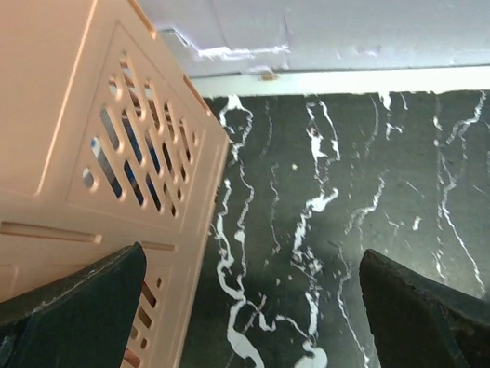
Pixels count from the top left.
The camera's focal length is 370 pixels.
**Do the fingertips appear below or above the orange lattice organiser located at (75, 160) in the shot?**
Below

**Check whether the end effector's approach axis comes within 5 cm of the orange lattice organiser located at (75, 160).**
No

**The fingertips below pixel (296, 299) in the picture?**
No

